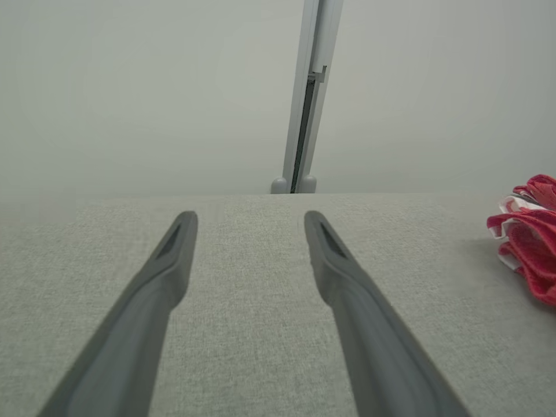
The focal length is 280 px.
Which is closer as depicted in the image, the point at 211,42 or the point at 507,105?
the point at 211,42

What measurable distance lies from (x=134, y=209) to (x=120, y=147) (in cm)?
37.6

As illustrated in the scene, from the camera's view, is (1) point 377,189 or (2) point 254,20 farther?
(1) point 377,189

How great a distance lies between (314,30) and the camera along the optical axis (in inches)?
23.87

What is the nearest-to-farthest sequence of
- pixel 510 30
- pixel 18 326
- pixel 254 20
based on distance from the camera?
pixel 18 326, pixel 254 20, pixel 510 30

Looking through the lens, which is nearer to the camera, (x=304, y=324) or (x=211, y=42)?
(x=304, y=324)

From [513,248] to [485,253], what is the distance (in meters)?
0.032

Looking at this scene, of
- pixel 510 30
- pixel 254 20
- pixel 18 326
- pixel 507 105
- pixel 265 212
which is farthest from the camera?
pixel 507 105

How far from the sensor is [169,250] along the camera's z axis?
84 mm

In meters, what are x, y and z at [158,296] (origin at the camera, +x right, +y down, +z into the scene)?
(-0.031, 0.023, 0.071)

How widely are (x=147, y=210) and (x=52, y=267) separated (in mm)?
120

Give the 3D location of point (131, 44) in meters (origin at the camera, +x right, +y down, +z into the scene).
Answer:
(-0.285, -0.320, 0.533)

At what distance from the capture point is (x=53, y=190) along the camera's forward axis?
62.9 centimetres

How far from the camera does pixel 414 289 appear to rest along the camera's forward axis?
0.787 ft

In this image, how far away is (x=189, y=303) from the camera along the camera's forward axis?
0.205 meters

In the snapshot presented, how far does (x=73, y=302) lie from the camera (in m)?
0.193

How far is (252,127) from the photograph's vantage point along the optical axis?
0.668m

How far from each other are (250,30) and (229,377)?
61.5 centimetres

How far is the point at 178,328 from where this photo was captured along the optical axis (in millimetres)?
185

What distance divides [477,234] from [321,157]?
0.473 metres

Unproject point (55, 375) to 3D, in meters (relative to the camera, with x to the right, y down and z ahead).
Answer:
(-0.130, 0.097, 0.147)

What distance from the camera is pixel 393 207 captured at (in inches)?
15.14

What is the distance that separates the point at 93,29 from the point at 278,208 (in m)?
0.507
